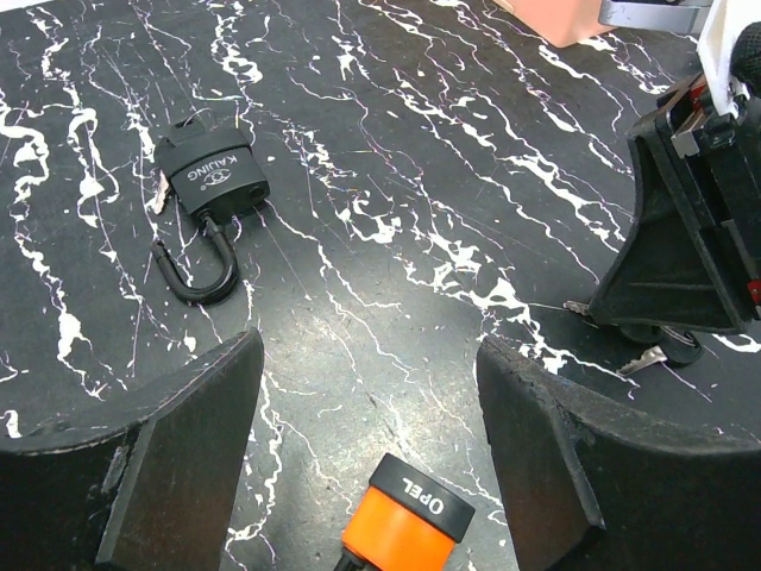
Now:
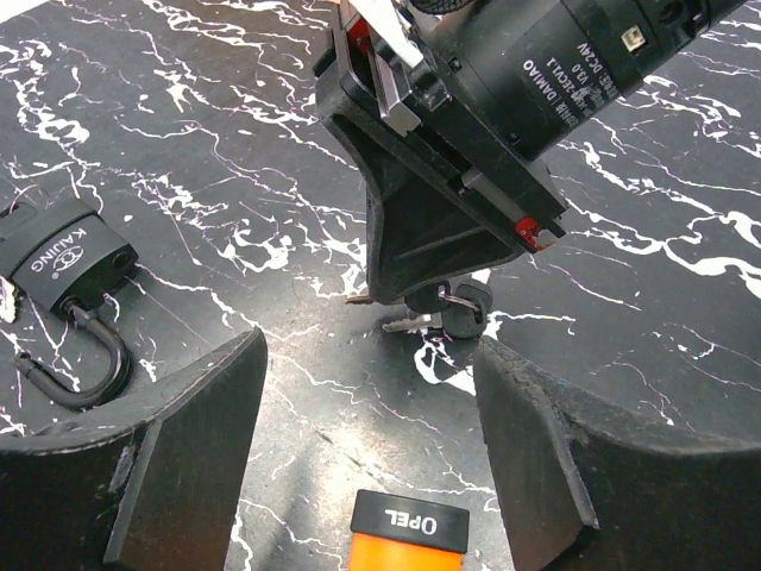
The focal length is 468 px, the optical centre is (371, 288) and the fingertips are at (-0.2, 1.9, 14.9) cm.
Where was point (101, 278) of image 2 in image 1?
[235, 202]
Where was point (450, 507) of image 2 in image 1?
[459, 499]
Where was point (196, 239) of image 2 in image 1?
[321, 195]
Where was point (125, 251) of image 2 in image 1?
[262, 186]
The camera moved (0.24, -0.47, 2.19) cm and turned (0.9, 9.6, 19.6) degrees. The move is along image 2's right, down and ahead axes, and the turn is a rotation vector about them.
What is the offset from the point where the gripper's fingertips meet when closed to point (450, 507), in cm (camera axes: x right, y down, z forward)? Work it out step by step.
Match in image 1: (459, 499)
Lens distortion: small
Without the rotation = (459, 499) rotated by (-0.9, -9.6, -19.6) degrees = (446, 474)
Parallax in y = 474 - 507 = -33 px
Pixels from centre = 474 - 288 = 186 px
Depth = (focal length × move down - pixels from centre × move ahead) / parallax = (468 × (-0.47) - 186 × 2.19) / (-33) = (-219.96 - 407.34) / (-33) = -627.3 / (-33) = 19.0 cm
Right of the camera = (x - centre x) × depth / focal length = (450 - 371) × 19.0 / 468 = 3.2 cm
Down from the camera = (y - centre y) × depth / focal length = (507 - 288) × 19.0 / 468 = 8.9 cm
From the fingertips = (right, down, depth) - fingertips = (3.2, 8.9, 19.0) - (-0.2, 1.9, 14.9) = (3.4, 7.0, 4.1) cm
Between the fingers? no
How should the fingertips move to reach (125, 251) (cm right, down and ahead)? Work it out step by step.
Match in image 1: (262, 186)
Lens distortion: small
Without the rotation = (262, 186) rotated by (-0.9, -9.6, -19.6) degrees = (148, 246)
Parallax in x = 148 - 125 = 23 px
Pixels from centre = 148 - 371 = -223 px
Depth = (focal length × move right - pixels from centre × move ahead) / parallax = (468 × 0.24 - (-223) × 2.19) / 23 = (112.32 - (-488.37)) / 23 = 600.69 / 23 = 26.1 cm
Right of the camera ≈ -13.9 cm
Down from the camera ≈ -2.1 cm
From the fingertips = (right, down, depth) - fingertips = (-13.9, -2.1, 26.1) - (-0.2, 1.9, 14.9) = (-13.7, -4.0, 11.2) cm
Between the fingers? no
